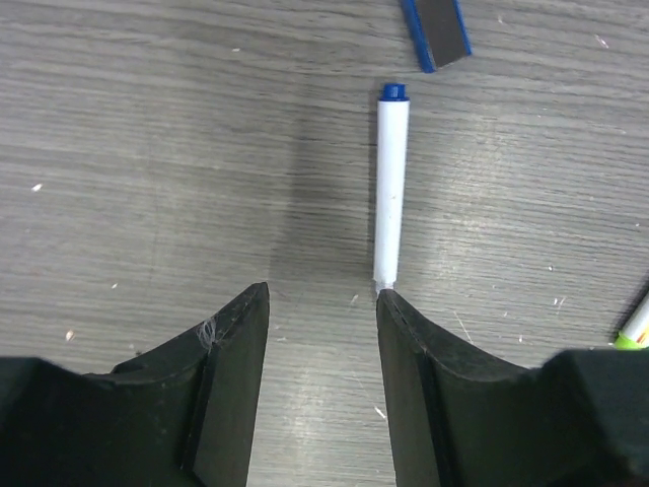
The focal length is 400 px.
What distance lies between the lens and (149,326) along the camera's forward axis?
0.551ft

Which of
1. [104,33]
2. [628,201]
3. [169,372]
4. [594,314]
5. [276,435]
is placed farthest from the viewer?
[276,435]

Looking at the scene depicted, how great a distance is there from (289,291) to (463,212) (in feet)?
0.246

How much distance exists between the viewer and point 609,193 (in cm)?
14.8

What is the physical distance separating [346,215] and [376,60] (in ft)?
0.177

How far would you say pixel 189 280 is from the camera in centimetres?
16.0

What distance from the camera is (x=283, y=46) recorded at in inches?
4.97

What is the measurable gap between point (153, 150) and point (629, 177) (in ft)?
0.569

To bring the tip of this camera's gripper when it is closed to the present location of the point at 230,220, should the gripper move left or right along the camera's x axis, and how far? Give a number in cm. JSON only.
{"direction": "left", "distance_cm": 3.3}

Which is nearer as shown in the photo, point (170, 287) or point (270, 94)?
point (270, 94)

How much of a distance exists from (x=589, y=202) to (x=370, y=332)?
0.100 m

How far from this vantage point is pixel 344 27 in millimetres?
125

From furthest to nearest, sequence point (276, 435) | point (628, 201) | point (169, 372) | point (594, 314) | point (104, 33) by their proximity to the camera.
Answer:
point (276, 435) > point (594, 314) > point (628, 201) > point (104, 33) > point (169, 372)

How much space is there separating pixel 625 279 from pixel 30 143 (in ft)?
0.768

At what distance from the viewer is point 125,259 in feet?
0.509

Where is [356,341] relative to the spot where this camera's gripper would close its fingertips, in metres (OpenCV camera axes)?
(0.016, 0.025, 0.024)

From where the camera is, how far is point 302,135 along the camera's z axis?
5.42 inches

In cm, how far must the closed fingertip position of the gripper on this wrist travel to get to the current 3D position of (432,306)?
5.1

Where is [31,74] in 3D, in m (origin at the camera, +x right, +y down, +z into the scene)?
(-0.096, -0.056, 0.128)

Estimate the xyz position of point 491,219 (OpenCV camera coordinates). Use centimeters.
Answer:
(6.4, -1.0, 15.2)

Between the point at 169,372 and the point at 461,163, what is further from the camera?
the point at 461,163

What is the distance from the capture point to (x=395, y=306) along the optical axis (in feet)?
0.386

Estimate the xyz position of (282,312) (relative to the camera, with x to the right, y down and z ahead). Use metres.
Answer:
(-0.018, 0.028, 0.167)

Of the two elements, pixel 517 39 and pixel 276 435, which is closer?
pixel 517 39

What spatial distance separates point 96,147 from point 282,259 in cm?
7.7

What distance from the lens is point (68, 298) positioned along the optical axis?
0.162 meters

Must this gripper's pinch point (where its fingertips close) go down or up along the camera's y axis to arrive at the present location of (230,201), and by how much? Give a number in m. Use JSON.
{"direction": "up", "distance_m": 0.033}
